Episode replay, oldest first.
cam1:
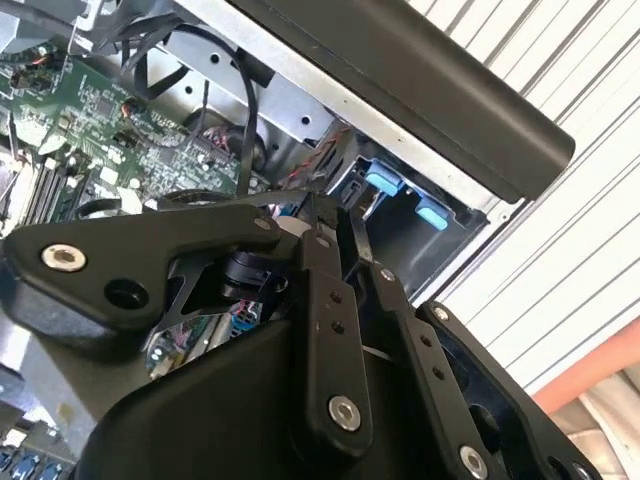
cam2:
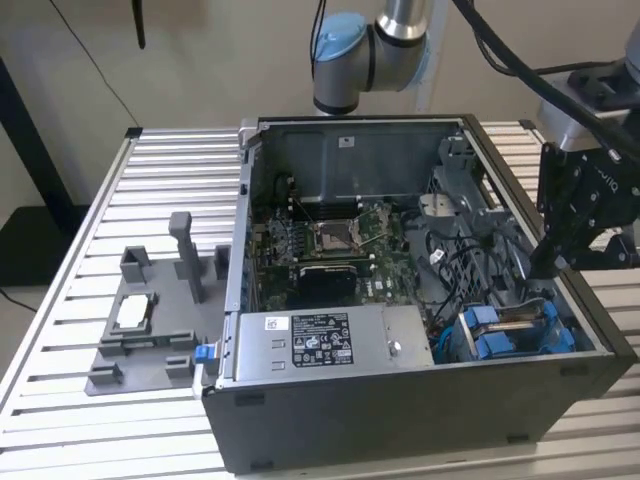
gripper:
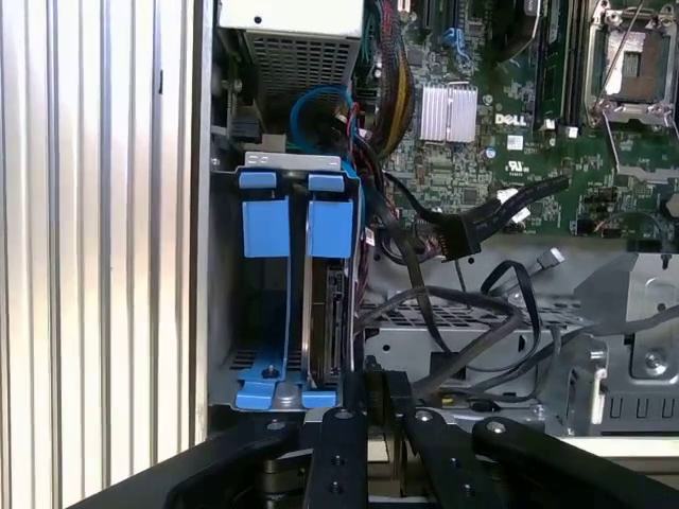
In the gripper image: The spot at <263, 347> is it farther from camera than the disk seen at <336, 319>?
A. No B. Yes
B.
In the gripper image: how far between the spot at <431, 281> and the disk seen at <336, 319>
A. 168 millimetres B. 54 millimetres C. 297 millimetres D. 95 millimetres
A.
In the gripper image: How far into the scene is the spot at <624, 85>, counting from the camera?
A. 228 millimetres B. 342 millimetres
B.
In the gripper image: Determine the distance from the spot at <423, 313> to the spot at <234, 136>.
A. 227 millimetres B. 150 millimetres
B.
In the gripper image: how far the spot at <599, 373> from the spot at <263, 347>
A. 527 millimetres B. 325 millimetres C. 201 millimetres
C.
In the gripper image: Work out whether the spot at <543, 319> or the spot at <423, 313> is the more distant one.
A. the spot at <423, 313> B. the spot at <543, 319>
B.
